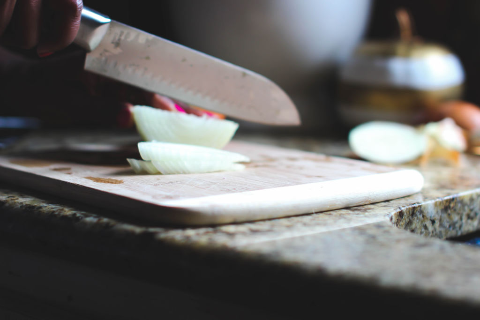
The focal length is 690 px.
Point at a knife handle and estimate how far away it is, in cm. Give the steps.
Location: (92, 28)
Edge pixels: (85, 48), (97, 12)
Apparent size = √((97 - 85)² + (48 - 12)²) = 38 px
True size ≈ 3.1 cm
Distance = focal length · true size / apparent size = 690 · 3.1 / 38 = 56.3 cm
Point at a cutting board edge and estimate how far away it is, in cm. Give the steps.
Location: (304, 201)
Edge pixels: (164, 205), (423, 182)
Apparent size = √((423 - 164)² + (205 - 182)²) = 260 px
True size ≈ 17.6 cm
Distance = focal length · true size / apparent size = 690 · 17.6 / 260 = 46.7 cm
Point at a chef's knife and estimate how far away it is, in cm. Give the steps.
Location: (180, 72)
Edge pixels: (78, 34), (299, 120)
Apparent size = √((299 - 78)² + (120 - 34)²) = 237 px
True size ≈ 20.1 cm
Distance = focal length · true size / apparent size = 690 · 20.1 / 237 = 58.5 cm
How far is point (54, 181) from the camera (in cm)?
49.8
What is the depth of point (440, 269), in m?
0.389
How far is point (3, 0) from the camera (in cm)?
50.9
